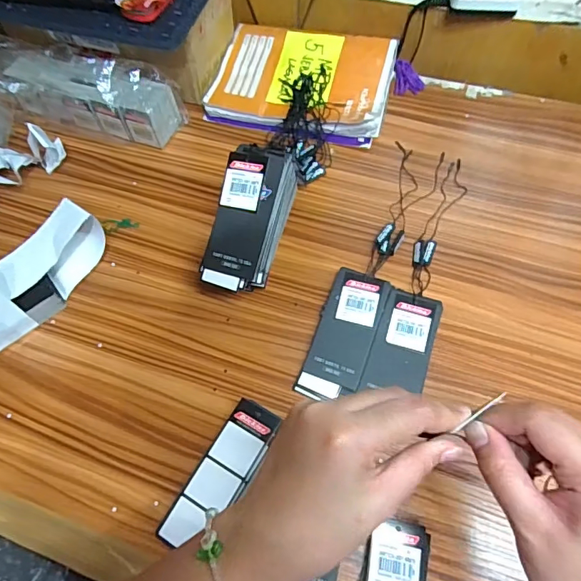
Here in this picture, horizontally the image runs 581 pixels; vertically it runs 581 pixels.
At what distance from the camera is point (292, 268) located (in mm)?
464

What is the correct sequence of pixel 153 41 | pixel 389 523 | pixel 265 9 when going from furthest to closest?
pixel 265 9 > pixel 153 41 > pixel 389 523

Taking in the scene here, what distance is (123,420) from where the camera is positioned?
40.4cm

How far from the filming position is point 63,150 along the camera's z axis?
53.1 centimetres

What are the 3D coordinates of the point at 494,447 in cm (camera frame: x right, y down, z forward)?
(10.1, 7.8, 23.7)

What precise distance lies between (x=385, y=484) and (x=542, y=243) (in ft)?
1.12

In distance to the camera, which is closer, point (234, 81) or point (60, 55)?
point (60, 55)

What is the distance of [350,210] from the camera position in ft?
1.64

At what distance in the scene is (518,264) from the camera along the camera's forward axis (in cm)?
46.1

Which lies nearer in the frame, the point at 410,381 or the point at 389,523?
the point at 389,523

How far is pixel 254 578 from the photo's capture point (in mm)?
220

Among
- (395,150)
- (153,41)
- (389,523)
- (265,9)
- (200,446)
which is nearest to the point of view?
(389,523)

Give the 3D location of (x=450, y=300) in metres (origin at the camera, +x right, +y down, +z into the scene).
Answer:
(0.149, 0.010, 0.446)

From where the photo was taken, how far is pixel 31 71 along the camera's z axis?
51.5cm

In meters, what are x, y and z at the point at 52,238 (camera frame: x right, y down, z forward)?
(-0.228, -0.049, 0.443)

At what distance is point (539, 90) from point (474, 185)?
0.574 feet

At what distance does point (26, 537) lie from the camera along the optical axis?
36.3 centimetres

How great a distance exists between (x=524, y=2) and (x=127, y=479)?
631mm

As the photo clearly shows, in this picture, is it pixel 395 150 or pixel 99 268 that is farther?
pixel 395 150

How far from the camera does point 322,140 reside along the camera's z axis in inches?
21.13

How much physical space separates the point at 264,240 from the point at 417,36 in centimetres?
33.8

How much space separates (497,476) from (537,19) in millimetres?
506

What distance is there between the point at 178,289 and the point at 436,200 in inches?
11.11
